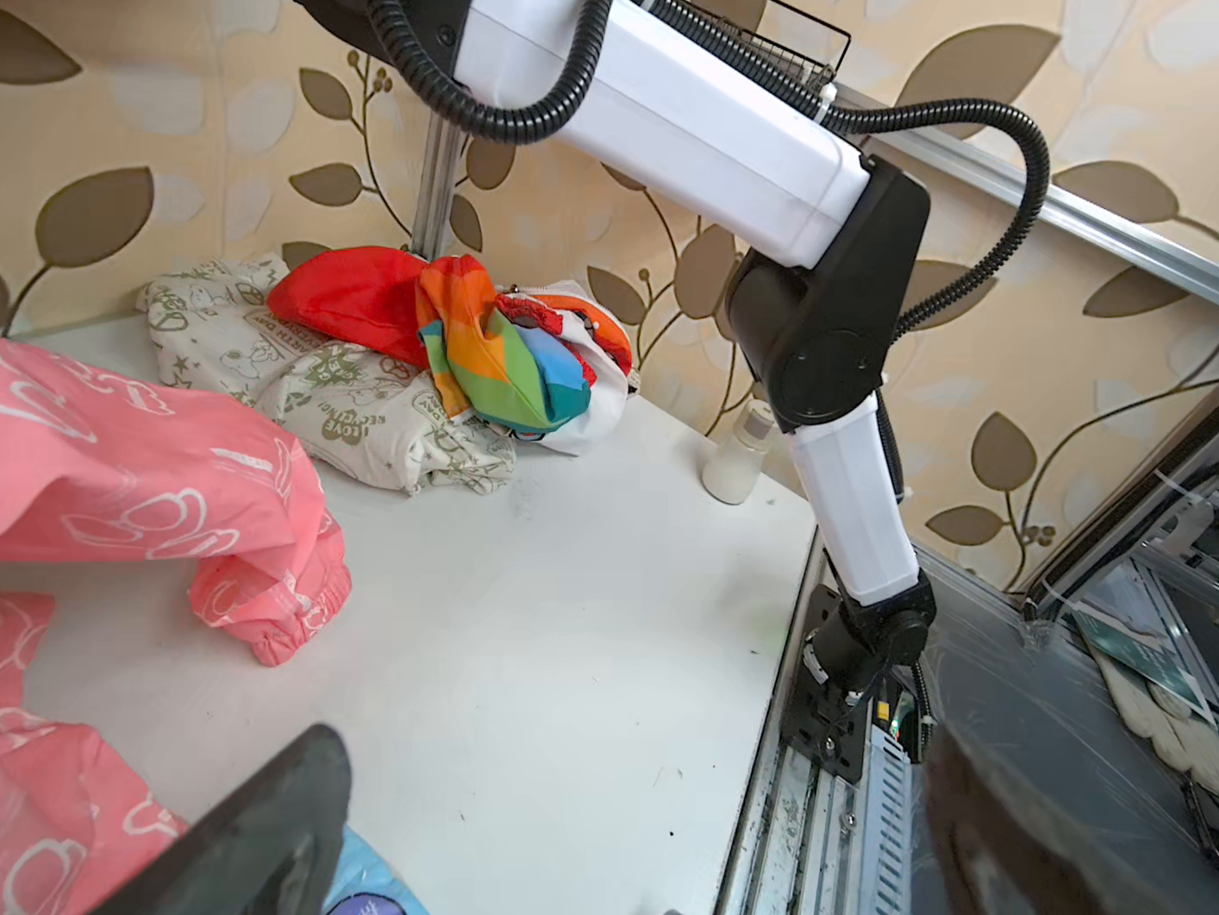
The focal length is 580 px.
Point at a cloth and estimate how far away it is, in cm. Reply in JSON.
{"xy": [361, 409], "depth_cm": 50.7}
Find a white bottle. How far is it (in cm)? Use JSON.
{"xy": [735, 462], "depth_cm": 66.8}
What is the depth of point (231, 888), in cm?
6.7
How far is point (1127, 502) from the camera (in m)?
0.655
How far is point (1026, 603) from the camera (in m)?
0.731
